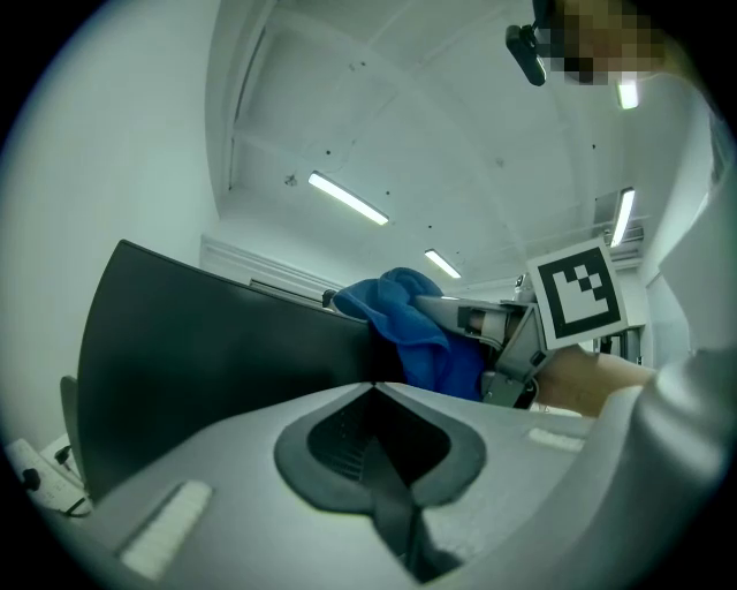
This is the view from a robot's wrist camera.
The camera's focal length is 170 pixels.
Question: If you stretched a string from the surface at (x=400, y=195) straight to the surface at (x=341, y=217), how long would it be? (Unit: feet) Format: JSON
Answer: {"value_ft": 3.7}

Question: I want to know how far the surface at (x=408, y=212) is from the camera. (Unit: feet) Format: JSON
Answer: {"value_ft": 9.2}

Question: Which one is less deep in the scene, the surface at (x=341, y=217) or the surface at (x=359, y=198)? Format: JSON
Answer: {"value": "surface at (x=359, y=198)"}

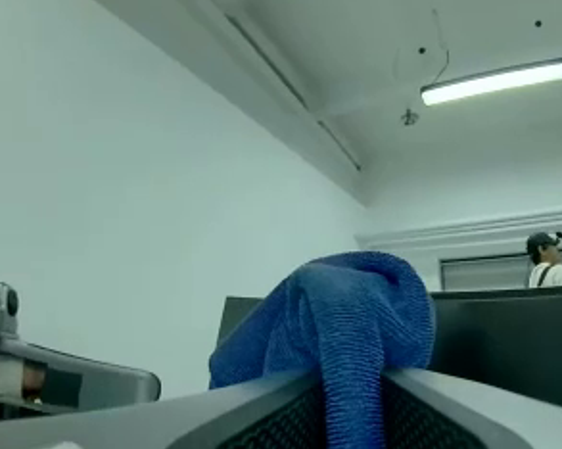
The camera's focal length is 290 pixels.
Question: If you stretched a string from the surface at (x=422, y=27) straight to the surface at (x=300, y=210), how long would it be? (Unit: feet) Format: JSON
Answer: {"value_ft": 6.4}

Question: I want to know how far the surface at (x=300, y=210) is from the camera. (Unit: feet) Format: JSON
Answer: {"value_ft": 8.2}

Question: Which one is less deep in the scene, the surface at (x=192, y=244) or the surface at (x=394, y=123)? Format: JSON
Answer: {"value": "surface at (x=192, y=244)"}

